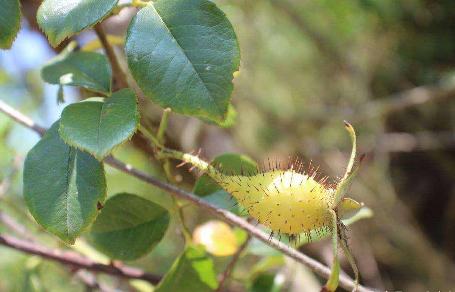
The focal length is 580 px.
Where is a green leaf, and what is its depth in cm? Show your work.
Position in the image: (62, 186)
Edge pixels: (48, 129), (74, 242)
Span in pixels = √((74 - 48)² + (242 - 129)²) = 116 px
True span ≈ 2.3 cm
Distance from the camera = focal length · true span / span in pixels = 580 · 2.3 / 116 = 11.5 cm
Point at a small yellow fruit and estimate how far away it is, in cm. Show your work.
Position in the image: (216, 238)
Edge pixels: (195, 229), (237, 248)
Span in pixels = √((237 - 195)² + (248 - 229)²) = 46 px
True span ≈ 1.4 cm
Distance from the camera = focal length · true span / span in pixels = 580 · 1.4 / 46 = 17.7 cm
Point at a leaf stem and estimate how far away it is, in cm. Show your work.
Position in the image: (170, 177)
Edge pixels: (165, 109), (186, 245)
Span in pixels = √((186 - 165)² + (245 - 109)²) = 138 px
True span ≈ 3.4 cm
Distance from the camera = focal length · true span / span in pixels = 580 · 3.4 / 138 = 14.3 cm
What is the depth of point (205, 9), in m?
0.12
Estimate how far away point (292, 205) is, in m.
0.12
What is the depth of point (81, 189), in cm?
11.7
